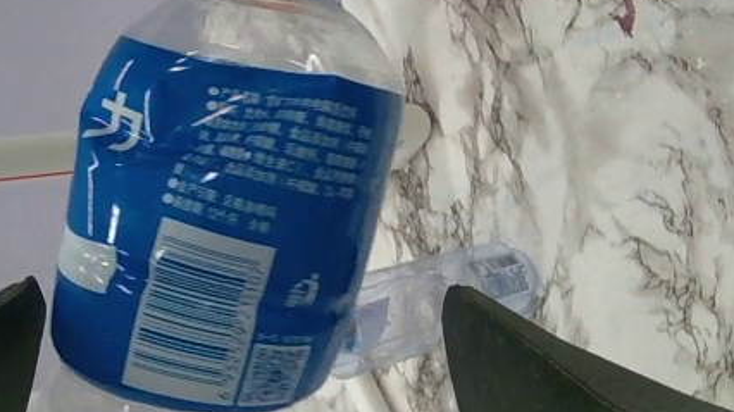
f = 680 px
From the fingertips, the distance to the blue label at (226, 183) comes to 38 millimeters.
